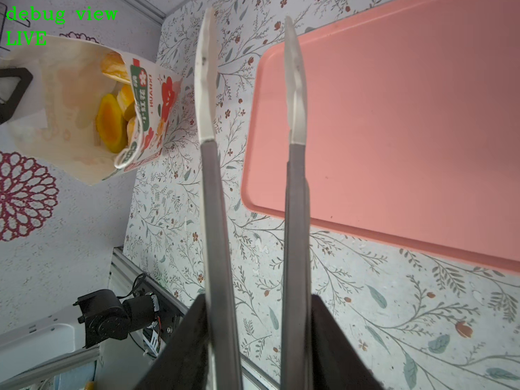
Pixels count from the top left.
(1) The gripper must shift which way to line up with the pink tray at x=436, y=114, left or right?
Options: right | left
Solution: right
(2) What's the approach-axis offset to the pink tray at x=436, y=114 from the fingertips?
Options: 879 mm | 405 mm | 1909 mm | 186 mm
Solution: 186 mm
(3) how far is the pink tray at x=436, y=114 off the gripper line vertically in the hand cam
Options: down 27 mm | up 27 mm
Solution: up 27 mm
